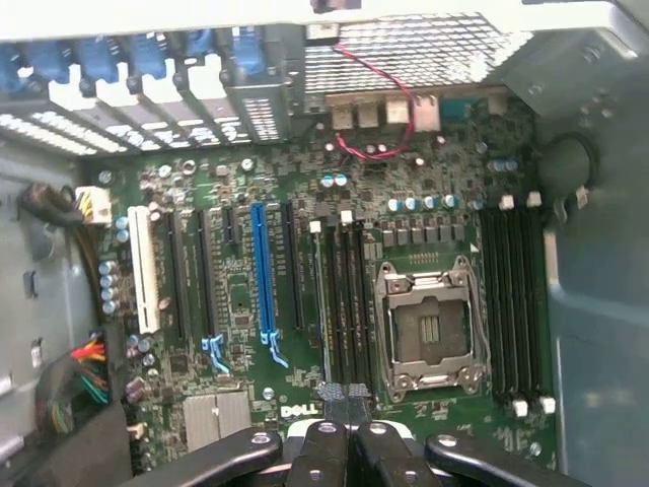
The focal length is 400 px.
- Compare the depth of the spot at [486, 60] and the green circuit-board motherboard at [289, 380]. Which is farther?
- Looks like the green circuit-board motherboard at [289, 380].
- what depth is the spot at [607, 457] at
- Close to 25.2 cm.
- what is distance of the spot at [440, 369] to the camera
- Maybe 29.0 cm.
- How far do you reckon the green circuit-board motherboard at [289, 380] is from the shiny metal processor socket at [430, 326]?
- It's about 11.1 cm.
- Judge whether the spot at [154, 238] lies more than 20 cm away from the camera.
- Yes.
